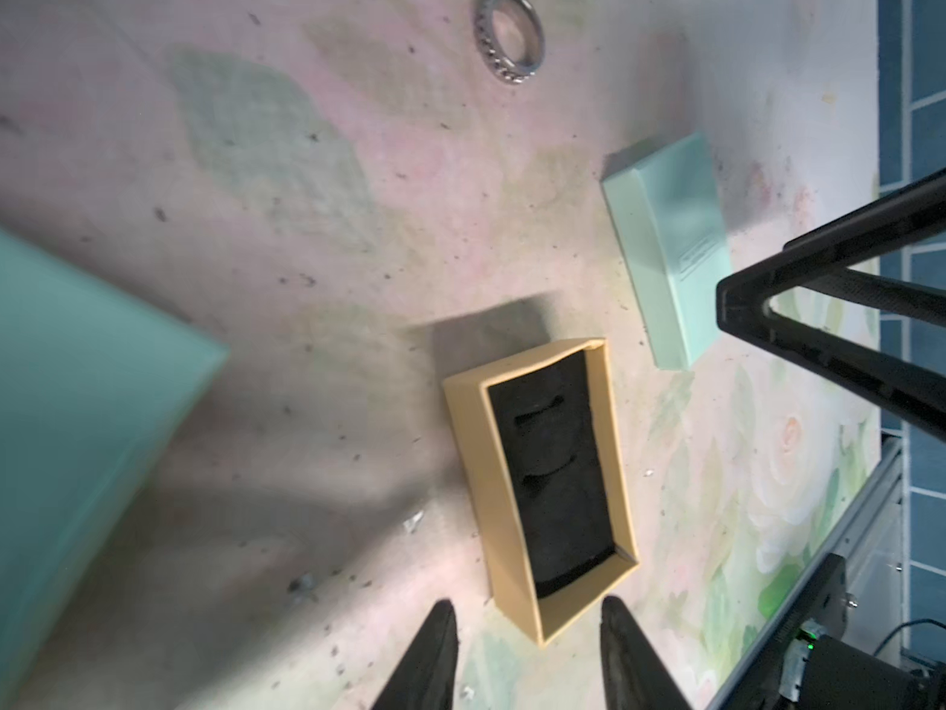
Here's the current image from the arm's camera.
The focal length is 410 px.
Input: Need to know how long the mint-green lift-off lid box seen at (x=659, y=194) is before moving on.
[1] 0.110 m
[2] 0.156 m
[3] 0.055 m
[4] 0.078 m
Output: 4
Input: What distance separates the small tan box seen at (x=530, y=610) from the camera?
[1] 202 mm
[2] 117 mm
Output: 2
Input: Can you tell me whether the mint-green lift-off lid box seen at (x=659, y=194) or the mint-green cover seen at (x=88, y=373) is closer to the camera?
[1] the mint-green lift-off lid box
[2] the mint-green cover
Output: 2
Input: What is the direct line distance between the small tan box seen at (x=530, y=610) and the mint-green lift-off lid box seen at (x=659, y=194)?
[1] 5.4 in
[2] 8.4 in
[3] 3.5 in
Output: 1
